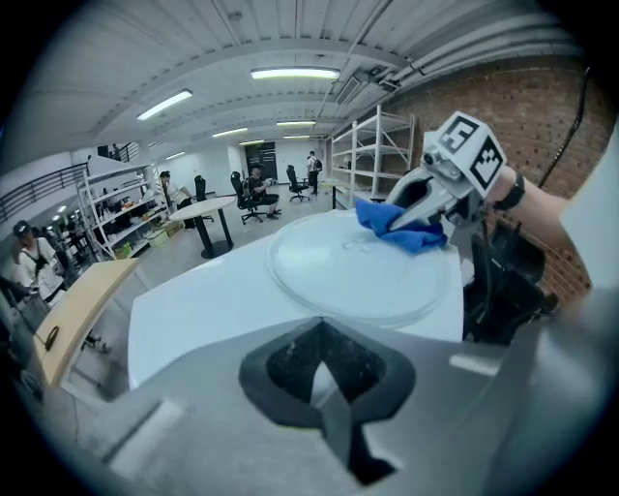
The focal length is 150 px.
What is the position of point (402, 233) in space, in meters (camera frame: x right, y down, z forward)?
(0.120, -0.016, 0.183)

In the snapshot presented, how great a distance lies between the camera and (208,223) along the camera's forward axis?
320.9 centimetres

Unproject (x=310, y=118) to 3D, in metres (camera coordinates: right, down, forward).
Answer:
(-0.161, -4.275, 3.949)

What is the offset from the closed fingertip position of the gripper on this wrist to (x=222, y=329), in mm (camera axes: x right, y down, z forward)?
(-89, 20, -7)

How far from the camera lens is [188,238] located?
8.383 ft

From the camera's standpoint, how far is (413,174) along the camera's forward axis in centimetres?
19.2

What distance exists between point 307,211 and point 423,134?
288.2 cm

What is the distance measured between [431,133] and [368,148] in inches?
45.31

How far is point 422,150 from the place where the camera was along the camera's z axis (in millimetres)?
1529

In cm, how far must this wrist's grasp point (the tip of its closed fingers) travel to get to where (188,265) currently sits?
258.3

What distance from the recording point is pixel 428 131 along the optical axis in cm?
130.8

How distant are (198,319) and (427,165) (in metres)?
0.34

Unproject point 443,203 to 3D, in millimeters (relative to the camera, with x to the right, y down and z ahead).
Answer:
(158, -52, 142)

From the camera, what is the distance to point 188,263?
1.82 m

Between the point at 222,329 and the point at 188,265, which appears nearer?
the point at 222,329

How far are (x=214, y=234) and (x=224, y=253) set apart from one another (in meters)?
1.00

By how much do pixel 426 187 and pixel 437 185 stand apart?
39 mm

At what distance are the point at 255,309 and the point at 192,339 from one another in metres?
0.07

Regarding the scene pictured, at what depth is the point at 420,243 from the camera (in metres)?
0.17

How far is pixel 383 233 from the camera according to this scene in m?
0.20

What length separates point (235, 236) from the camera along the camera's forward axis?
2.54 meters
